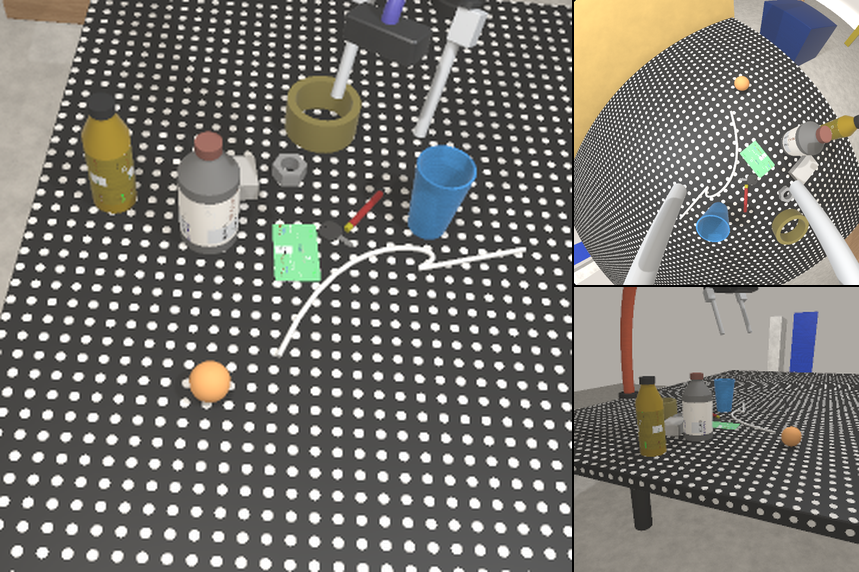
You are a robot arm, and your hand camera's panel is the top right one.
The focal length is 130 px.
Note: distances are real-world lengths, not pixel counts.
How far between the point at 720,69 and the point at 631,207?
57.5cm

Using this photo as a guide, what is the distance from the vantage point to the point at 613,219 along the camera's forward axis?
37.1 centimetres

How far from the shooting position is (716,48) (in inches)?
14.91

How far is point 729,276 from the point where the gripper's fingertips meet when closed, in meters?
0.490

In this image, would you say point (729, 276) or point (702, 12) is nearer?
point (729, 276)

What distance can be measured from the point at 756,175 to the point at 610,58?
2.097 feet

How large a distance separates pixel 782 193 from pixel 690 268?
16.87 inches

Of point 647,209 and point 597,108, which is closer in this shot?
point 647,209

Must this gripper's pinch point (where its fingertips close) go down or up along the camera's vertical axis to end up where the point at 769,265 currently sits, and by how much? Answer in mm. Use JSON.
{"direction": "down", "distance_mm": 392}

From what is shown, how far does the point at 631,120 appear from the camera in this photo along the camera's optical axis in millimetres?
395

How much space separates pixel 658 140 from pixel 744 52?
0.410 m

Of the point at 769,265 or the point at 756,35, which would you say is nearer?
the point at 769,265

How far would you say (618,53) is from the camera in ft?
0.954

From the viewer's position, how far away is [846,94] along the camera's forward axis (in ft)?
2.829

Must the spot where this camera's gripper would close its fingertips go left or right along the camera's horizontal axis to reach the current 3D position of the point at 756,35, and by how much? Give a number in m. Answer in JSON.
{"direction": "right", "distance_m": 0.136}

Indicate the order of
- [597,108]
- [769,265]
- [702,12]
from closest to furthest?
[769,265], [702,12], [597,108]

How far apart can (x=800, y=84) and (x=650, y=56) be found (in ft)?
1.911

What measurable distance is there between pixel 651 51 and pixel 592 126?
48.4cm

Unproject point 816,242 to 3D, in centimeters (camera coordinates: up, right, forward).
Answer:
(-35.6, 34.4, 24.9)

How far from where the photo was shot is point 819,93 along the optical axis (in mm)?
308

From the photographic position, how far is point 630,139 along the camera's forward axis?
38.6cm

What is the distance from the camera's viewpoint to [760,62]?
34.8 cm

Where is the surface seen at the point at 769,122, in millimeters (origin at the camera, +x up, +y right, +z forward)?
(54, 144, 324)

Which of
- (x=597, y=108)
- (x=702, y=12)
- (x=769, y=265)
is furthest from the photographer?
(x=597, y=108)

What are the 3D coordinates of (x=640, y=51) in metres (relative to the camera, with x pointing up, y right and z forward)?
(0.356, -0.305, 0.353)

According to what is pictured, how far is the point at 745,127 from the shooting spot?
33.3cm

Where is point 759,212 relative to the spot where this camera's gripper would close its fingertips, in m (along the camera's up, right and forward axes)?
(-0.156, 0.099, 0.213)
